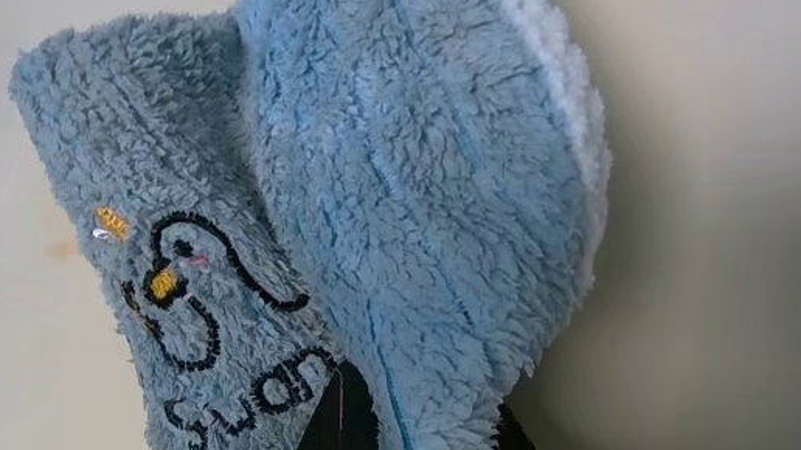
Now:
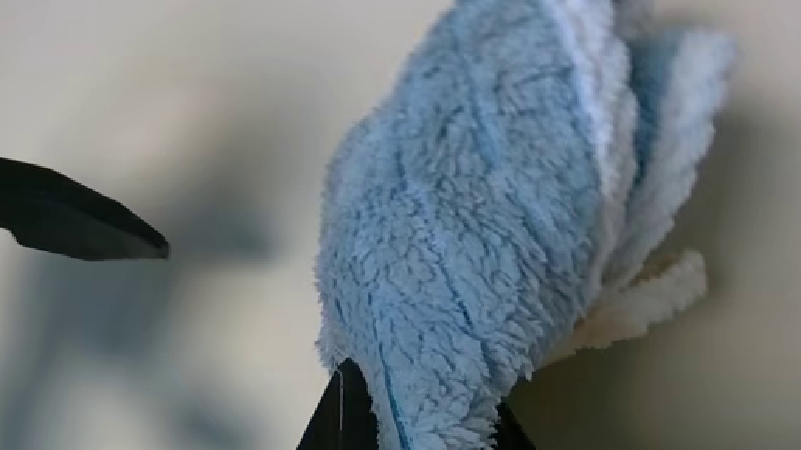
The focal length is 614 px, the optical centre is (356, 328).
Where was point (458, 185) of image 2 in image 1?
moved
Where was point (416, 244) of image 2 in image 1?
moved
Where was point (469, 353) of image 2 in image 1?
moved
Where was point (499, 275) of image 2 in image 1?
moved
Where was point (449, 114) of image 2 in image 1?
moved
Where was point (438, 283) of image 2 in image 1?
moved
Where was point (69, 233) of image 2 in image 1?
out of view
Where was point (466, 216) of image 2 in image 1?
moved
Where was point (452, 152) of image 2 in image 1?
moved
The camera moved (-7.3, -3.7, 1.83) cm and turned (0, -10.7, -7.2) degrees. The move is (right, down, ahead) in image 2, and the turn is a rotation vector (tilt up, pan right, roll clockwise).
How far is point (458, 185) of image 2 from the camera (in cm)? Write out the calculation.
Match in image 1: it moved, so can't triangulate
Depth ≈ 9.0 cm
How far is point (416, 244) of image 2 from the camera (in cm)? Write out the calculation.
Match in image 1: it moved, so can't triangulate
Depth ≈ 8.9 cm
